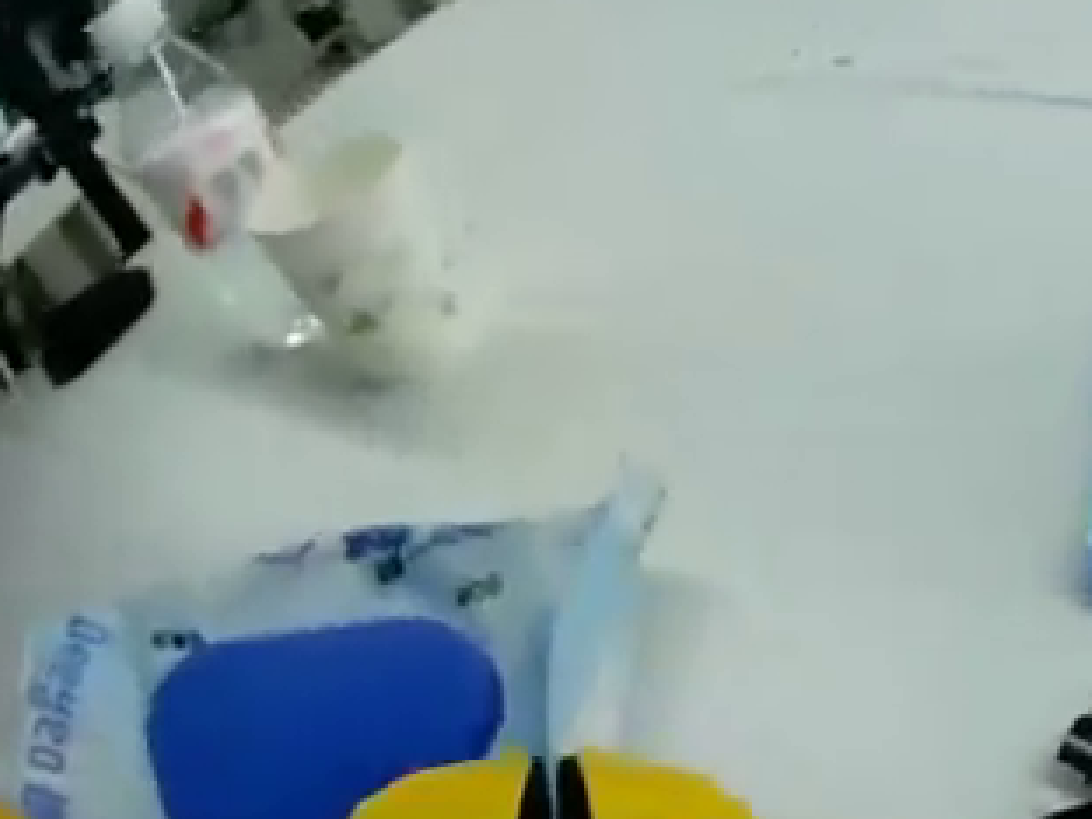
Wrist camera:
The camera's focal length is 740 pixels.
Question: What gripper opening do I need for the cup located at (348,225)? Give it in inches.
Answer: Roughly 2.1 inches

